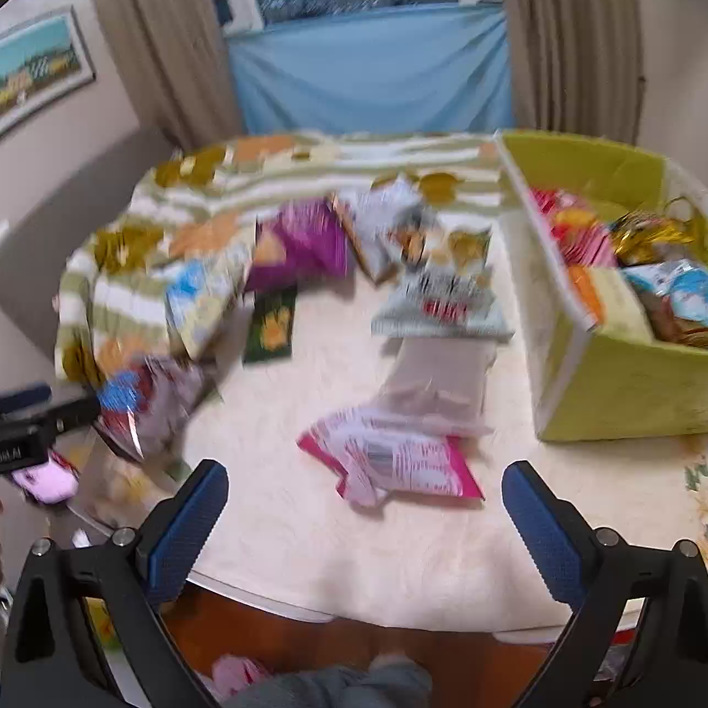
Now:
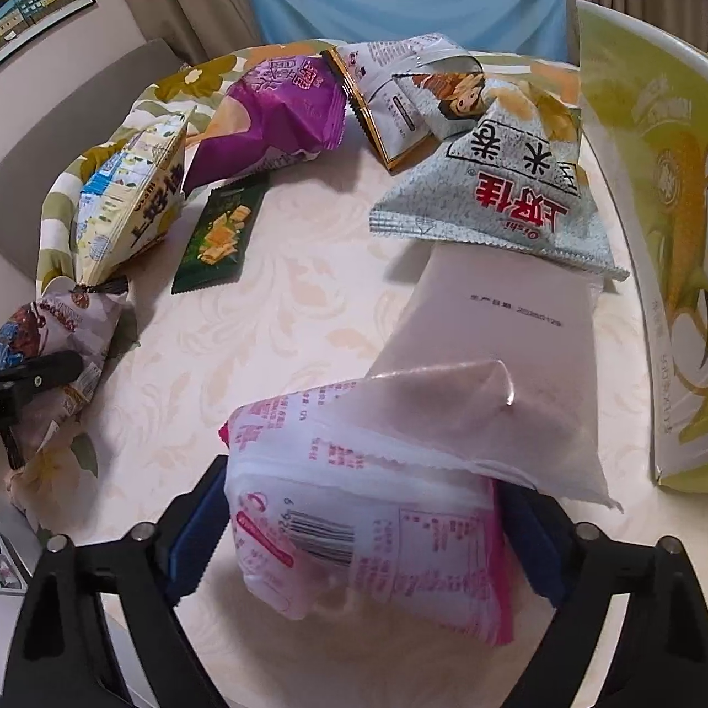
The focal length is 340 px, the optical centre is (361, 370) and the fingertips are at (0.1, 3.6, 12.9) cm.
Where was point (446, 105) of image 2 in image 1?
[405, 256]
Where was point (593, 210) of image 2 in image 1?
[492, 300]
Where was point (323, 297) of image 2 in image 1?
[346, 367]
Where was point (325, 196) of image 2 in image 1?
[336, 304]
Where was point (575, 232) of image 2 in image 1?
[479, 316]
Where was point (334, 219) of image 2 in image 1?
[345, 320]
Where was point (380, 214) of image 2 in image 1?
[376, 325]
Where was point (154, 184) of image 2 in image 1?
[231, 296]
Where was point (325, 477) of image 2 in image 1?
[370, 433]
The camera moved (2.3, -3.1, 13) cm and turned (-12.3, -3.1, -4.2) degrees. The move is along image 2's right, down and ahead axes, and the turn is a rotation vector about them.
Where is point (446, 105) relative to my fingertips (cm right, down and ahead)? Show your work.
In image 1: (405, 256)
Lens distortion: too large to triangulate
Depth ≈ 11.2 cm
Right of the camera ≈ 3.7 cm
Down from the camera ≈ -11.7 cm
Offset = (right, down, depth) − fingertips = (3.7, -11.7, 11.2) − (0.1, 3.6, 12.9) = (3.6, -15.3, -1.7) cm
If I closed now, would that point be between the fingertips? no
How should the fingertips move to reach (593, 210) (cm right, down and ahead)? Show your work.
In image 1: (492, 300)
Lens distortion: too large to triangulate
Depth ≈ 12.0 cm
Right of the camera ≈ 11.1 cm
Down from the camera ≈ -7.6 cm
Offset = (right, down, depth) − fingertips = (11.1, -7.6, 12.0) − (0.1, 3.6, 12.9) = (11.0, -11.2, -0.9) cm
If I closed now, would that point be between the fingertips? no
